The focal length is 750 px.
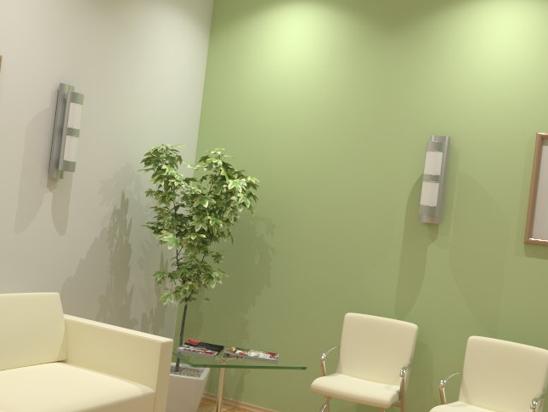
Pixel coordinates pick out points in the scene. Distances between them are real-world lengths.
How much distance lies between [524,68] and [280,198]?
1.88 m

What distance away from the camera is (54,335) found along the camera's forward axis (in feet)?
13.6

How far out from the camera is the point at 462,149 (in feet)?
16.5

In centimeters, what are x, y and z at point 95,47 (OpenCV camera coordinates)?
(-115, -103, 481)

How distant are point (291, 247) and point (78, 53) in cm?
205

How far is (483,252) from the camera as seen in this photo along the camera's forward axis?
4.95 metres

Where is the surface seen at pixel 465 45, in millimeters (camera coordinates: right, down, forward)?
(1257, -1058, 5077)

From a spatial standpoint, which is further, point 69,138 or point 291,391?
point 291,391

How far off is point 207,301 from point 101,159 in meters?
1.51

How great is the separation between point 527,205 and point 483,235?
32cm

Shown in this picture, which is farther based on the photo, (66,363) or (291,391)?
(291,391)

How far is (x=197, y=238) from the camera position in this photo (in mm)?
5144

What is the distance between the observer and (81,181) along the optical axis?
481 cm

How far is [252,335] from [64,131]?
2145 millimetres

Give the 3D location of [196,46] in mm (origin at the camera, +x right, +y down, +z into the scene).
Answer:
(-603, -1241, 5839)

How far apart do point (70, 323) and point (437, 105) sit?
277 centimetres

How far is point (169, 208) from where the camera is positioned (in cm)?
506

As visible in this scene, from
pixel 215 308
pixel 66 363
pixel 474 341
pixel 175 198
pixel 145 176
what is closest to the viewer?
pixel 66 363

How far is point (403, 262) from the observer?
17.0ft

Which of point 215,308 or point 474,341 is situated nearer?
point 474,341

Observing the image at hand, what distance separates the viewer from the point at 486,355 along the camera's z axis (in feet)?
15.4

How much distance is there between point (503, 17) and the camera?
4.98 metres

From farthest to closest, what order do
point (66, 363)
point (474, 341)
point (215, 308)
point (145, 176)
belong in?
point (215, 308)
point (145, 176)
point (474, 341)
point (66, 363)
